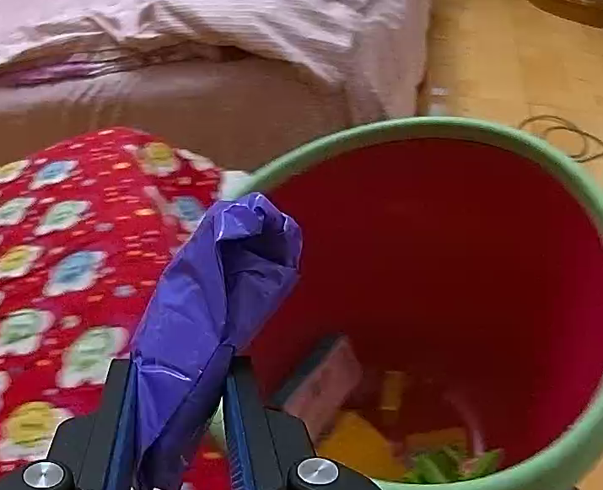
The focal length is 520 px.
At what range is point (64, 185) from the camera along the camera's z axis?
0.382 metres

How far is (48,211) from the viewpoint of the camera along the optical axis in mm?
358

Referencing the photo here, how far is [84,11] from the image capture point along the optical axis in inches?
35.53

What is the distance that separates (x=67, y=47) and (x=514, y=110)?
124.5 centimetres

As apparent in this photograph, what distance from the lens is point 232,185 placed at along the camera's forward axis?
0.551 meters

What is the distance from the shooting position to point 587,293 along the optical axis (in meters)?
0.266

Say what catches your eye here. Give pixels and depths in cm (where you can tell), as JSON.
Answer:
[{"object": "cable", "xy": [594, 143]}, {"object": "crumpled purple plastic bag", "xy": [214, 303], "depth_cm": 11.9}]

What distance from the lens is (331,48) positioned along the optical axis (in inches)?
28.43

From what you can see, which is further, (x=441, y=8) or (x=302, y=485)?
(x=441, y=8)

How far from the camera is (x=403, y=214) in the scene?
1.168ft

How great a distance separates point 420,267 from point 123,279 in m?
0.211

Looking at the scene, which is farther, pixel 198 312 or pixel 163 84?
pixel 163 84

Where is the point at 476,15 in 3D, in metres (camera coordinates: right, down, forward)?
(0.818, -0.987, 2.071)

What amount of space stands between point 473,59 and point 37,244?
1.755m

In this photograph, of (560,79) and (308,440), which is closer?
(308,440)

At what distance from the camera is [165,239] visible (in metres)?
0.327

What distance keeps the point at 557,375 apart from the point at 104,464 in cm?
30.3

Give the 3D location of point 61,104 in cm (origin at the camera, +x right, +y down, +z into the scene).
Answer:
(-44.3, -26.9, 88.1)
